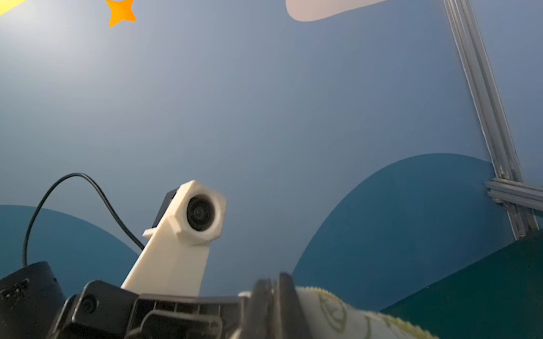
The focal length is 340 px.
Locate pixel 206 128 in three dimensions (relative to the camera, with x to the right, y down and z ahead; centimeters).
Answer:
(-12.0, -7.4, 61.7)

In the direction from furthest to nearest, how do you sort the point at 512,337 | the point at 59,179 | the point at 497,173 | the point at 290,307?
1. the point at 497,173
2. the point at 59,179
3. the point at 512,337
4. the point at 290,307

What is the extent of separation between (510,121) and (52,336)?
0.790 meters

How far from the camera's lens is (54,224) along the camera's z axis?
1.941 ft

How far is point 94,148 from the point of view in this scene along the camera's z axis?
58.6 cm

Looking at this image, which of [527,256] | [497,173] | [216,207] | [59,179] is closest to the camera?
[216,207]

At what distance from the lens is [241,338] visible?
0.256ft

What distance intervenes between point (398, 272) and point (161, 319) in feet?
2.101

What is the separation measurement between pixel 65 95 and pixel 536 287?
82.4cm

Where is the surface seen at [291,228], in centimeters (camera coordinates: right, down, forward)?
(3.8, 9.7, 67.2)

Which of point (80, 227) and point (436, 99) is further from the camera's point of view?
point (436, 99)

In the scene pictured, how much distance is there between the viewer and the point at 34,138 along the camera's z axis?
566 mm

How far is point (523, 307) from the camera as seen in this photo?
1.796ft

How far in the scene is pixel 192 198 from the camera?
225 millimetres

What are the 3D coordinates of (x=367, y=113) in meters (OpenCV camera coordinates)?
(0.192, -0.110, 0.671)

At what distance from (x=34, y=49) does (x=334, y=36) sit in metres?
0.546

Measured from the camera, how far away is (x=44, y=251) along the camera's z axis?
1.953ft

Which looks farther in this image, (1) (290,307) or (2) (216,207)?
(2) (216,207)

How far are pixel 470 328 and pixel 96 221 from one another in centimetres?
61.3

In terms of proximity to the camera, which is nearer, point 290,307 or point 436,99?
point 290,307

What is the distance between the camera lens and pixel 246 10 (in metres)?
0.601

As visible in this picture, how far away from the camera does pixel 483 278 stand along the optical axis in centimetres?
63.2

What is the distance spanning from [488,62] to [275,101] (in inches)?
17.45
